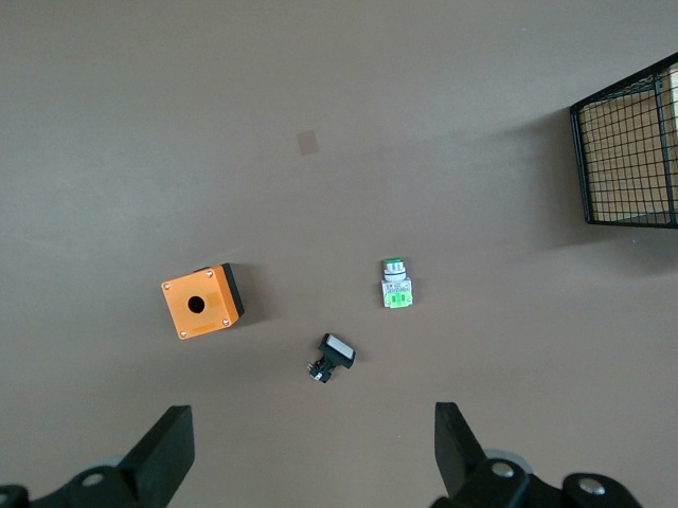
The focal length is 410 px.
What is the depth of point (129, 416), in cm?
60.2
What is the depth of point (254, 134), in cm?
54.3
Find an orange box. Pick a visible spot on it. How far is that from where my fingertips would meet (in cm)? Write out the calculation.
Where the fingertips would meet: at (316, 413), depth ~ 16.4 cm
Orange box: at (203, 298), depth ~ 50.8 cm
Forward = object depth - fingertip depth = 50.8 - 16.4 = 34.4 cm
Right of the fingertips ~ -16.1 cm
Down from the fingertips ~ -1.2 cm
Straight-line distance = sqrt(forward**2 + right**2 + down**2) = sqrt(34.4**2 + (-16.1)**2 + (-1.2)**2) = 38.0 cm
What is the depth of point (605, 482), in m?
0.095
